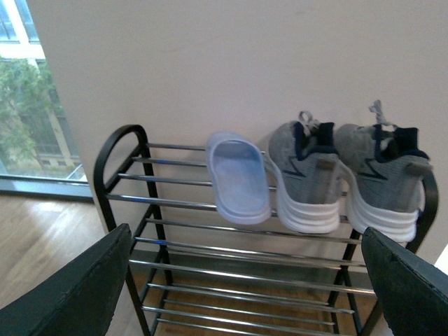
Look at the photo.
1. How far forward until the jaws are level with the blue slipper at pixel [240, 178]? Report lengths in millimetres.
298
